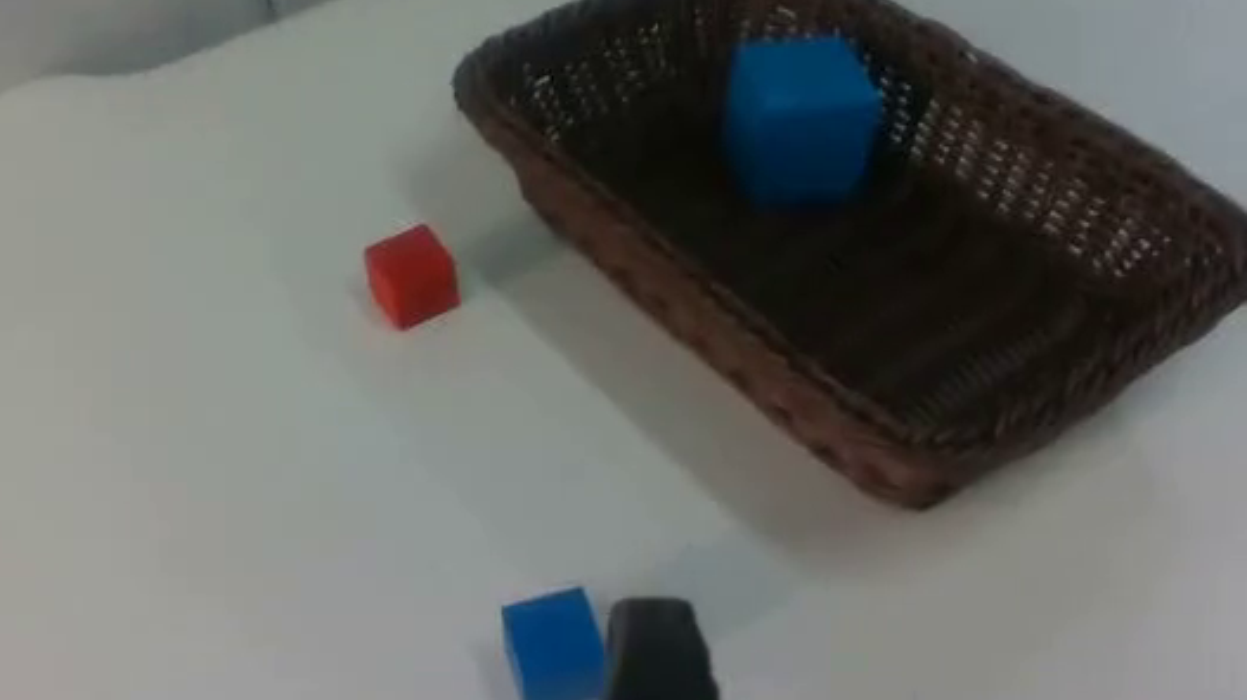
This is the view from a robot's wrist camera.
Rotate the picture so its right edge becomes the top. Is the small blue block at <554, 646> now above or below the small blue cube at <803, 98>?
below

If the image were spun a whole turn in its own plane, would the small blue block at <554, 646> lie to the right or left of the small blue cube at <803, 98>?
left

